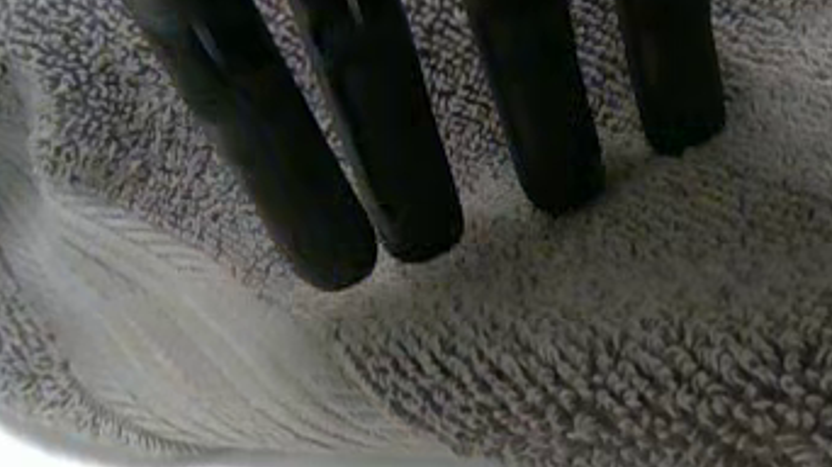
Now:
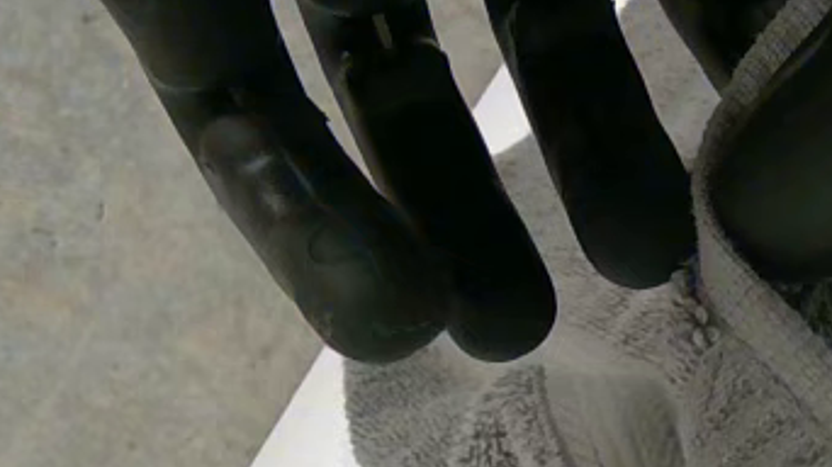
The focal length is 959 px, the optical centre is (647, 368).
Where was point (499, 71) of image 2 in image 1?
out of view
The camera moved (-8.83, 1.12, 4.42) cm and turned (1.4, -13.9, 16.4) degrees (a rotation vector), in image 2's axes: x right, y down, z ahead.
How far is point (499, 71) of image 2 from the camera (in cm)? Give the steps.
In image 1: out of view, so can't triangulate
Depth by eye ≈ 64.6 cm
